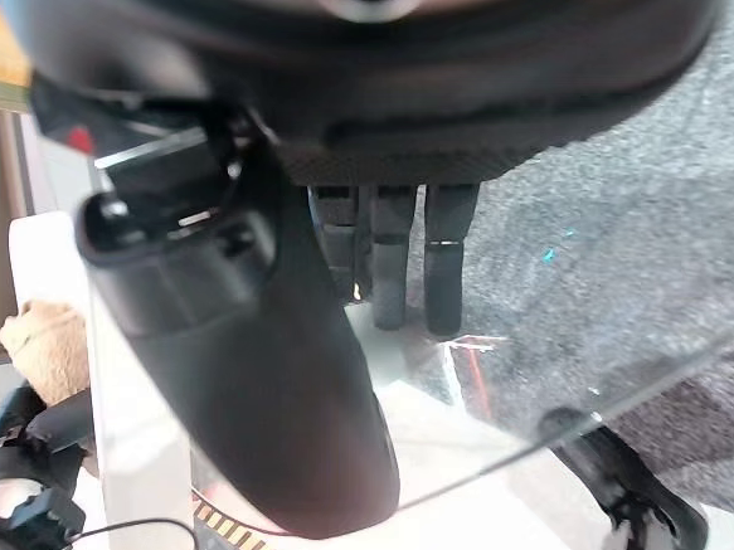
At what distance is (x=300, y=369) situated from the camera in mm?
74

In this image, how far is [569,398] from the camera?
0.520m

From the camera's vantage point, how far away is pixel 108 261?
5.6 cm

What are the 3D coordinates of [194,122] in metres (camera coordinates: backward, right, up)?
(-0.056, -0.025, 0.022)

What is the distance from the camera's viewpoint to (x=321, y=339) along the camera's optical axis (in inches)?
2.95

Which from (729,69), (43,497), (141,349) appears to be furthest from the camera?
(729,69)

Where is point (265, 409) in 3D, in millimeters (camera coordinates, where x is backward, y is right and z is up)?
(-76, -21, -27)

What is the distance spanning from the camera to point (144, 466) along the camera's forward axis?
30.4 centimetres

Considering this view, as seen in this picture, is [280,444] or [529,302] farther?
[529,302]

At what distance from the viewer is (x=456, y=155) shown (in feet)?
0.224

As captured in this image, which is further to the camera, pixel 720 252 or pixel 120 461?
pixel 720 252

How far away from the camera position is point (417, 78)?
0.049 meters

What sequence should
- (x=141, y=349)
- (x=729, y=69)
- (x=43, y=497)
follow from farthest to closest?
1. (x=729, y=69)
2. (x=43, y=497)
3. (x=141, y=349)

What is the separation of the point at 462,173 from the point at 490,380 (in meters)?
0.556

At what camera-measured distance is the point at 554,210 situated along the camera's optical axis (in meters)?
0.509

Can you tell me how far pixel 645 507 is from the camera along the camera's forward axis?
43.0cm

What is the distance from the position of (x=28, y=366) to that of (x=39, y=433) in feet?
0.217

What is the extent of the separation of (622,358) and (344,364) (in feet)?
1.688

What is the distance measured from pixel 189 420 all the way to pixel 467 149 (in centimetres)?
7.2

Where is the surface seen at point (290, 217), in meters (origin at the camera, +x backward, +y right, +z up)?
(-0.068, -0.014, 0.010)

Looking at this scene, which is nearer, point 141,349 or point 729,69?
point 141,349

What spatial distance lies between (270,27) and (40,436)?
0.415 m

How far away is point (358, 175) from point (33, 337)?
0.416 metres
